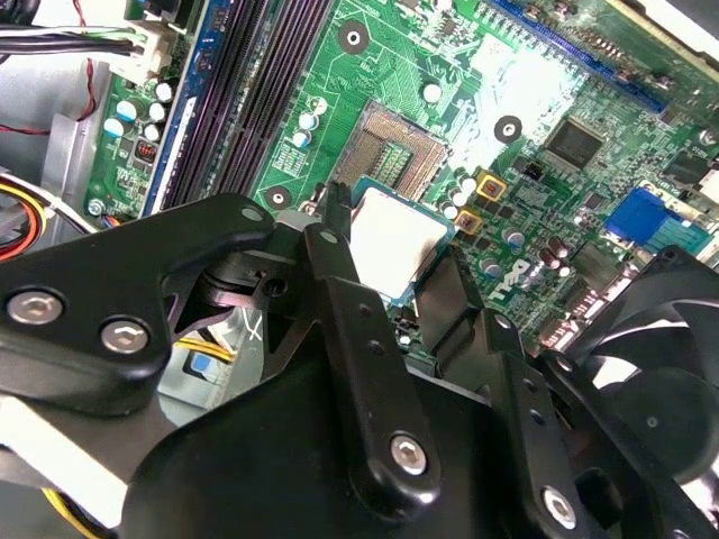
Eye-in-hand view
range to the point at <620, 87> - 17 cm
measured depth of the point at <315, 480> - 6 cm
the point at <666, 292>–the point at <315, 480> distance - 15 cm
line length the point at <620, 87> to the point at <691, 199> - 6 cm
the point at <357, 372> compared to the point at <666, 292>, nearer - the point at <357, 372>
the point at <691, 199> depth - 20 cm
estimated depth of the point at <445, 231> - 15 cm
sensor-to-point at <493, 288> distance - 23 cm
